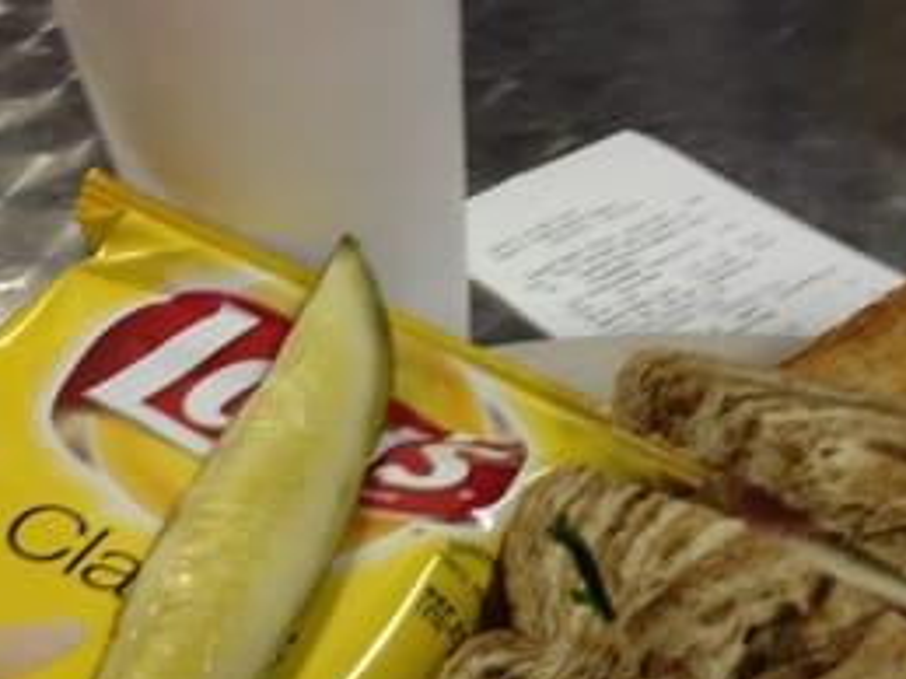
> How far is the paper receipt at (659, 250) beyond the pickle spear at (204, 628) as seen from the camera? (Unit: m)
It's 0.242 m farther away.
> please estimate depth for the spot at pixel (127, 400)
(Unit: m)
0.408 m or so.
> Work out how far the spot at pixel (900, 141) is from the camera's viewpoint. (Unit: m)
The depth is 0.682 m.
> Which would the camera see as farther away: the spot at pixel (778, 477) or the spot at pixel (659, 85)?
The spot at pixel (659, 85) is deeper.
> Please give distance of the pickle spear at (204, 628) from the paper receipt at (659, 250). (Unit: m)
Around 0.267 m, point to point.
